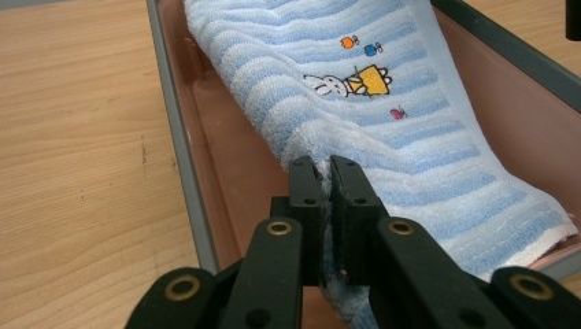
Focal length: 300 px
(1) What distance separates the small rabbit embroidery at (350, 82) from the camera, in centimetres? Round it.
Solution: About 19 cm
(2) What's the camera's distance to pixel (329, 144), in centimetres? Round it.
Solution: About 13 cm
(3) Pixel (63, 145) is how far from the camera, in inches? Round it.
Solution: About 9 in
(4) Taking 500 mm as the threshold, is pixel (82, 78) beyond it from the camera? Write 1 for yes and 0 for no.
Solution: 0
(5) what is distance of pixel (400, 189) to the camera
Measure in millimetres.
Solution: About 153 mm
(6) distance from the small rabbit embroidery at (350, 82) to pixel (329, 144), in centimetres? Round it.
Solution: About 8 cm
